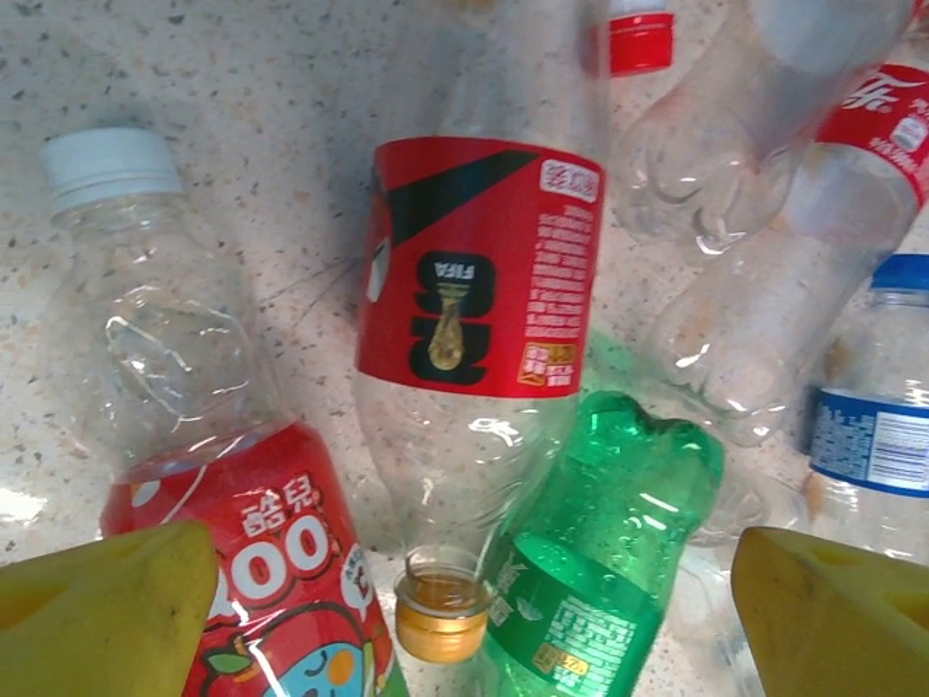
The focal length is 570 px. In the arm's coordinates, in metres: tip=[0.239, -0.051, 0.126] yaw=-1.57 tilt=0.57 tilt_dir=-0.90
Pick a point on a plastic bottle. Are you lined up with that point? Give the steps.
Plastic bottle: at (488, 185)
Going straight down, the gripper lands at: (326, 406)
Error right in the picture ~ 0.027 m
Error up in the picture ~ 0.067 m
Picture right, in the arm's axes = (cos(yaw), sin(yaw)) = (cos(-1.57), sin(-1.57)) = (0.001, -1.000)
Picture up, in the arm's axes = (-sin(yaw), cos(yaw)) = (1.000, 0.001)
Move = error right * picture right + error up * picture up = 0.027 * (0.001, -1.000) + 0.067 * (1.000, 0.001) = (0.067, -0.027) m
Goal = tip + move = (0.239, -0.051) + (0.067, -0.027) = (0.306, -0.078) m
Length of the move = sqrt(0.067**2 + (-0.027)**2) = 0.072 m
Lined up (within 0.02 m)? 0.072 >= 0.02, so no
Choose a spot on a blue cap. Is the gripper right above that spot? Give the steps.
Blue cap: at (905, 272)
Going straight down, the gripper lands at: (326, 406)
Error right in the picture ~ 0.264 m
Error up in the picture ~ 0.046 m
Picture right, in the arm's axes = (cos(yaw), sin(yaw)) = (cos(-1.57), sin(-1.57)) = (0.001, -1.000)
Picture up, in the arm's axes = (-sin(yaw), cos(yaw)) = (1.000, 0.001)
Move = error right * picture right + error up * picture up = 0.264 * (0.001, -1.000) + 0.046 * (1.000, 0.001) = (0.046, -0.264) m
Goal = tip + move = (0.239, -0.051) + (0.046, -0.264) = (0.285, -0.315) m
Length of the move = sqrt(0.046**2 + (-0.264)**2) = 0.268 m
Lined up (within 0.02 m)? 0.268 >= 0.02, so no
